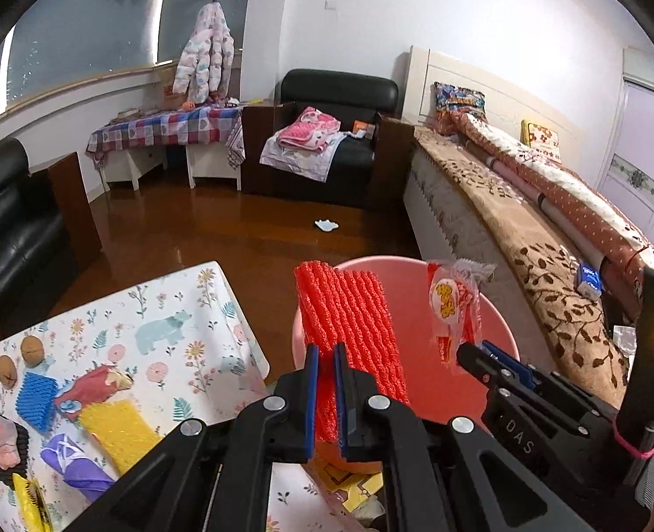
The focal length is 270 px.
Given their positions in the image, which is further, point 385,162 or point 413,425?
point 385,162

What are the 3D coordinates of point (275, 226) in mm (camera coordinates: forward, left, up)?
(1300, 252, 193)

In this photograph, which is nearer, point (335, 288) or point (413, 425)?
point (413, 425)

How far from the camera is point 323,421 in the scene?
0.110 meters

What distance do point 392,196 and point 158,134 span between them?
1.475m

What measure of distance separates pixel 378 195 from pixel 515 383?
139.6 cm

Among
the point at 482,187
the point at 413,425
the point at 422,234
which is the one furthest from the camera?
the point at 422,234

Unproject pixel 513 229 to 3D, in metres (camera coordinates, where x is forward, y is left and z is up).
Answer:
(0.498, -0.417, 0.089)

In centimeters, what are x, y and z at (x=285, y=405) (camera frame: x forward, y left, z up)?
(7.5, 1.3, -4.3)

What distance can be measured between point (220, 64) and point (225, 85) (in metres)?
0.169

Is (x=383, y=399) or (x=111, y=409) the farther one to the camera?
(x=111, y=409)

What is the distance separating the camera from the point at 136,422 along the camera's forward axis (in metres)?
0.141

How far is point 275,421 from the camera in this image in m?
0.071

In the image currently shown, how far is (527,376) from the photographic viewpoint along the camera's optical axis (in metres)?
0.128

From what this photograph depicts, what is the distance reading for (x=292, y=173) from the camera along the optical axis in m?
1.361

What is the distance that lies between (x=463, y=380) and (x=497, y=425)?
0.754 feet

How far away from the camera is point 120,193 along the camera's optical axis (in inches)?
60.97

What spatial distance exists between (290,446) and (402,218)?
4.915ft

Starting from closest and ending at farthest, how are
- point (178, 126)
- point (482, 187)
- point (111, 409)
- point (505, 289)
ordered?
point (111, 409)
point (505, 289)
point (482, 187)
point (178, 126)

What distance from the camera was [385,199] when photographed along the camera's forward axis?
4.694 feet

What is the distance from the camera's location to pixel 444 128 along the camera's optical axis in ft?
4.549

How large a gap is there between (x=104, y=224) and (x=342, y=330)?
1772 millimetres

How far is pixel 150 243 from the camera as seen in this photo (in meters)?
1.119
